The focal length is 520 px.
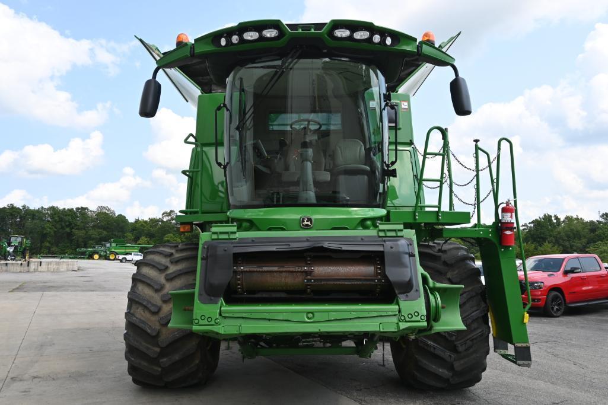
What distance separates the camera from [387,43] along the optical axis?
15.1 ft

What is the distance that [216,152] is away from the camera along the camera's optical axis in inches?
200

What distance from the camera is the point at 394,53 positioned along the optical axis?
15.4 ft

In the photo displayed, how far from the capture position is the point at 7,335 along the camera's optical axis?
885 centimetres

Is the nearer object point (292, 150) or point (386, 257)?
point (386, 257)

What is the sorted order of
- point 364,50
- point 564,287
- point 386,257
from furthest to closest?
1. point 564,287
2. point 364,50
3. point 386,257

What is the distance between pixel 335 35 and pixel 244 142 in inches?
51.0

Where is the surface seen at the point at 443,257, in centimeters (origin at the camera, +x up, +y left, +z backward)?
(-54, -138, -513)

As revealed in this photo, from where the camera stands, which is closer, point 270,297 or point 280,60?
point 270,297

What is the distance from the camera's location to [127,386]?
534 cm

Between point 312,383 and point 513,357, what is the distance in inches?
79.3

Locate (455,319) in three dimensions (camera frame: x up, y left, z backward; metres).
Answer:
(-0.92, -1.19, -4.07)

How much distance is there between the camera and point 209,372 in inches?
199

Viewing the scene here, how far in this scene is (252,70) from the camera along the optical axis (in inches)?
192

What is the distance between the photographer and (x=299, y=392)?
16.6ft

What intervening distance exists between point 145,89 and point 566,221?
84.7 m

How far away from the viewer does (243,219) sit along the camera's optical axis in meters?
4.62

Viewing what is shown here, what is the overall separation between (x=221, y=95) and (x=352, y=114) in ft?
8.91

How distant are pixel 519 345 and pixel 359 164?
222cm

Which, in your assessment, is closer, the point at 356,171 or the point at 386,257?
the point at 386,257

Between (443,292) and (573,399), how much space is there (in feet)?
7.07

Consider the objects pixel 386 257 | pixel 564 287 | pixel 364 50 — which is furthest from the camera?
pixel 564 287

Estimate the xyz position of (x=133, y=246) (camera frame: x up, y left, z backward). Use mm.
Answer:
(-6743, 26153, -79438)
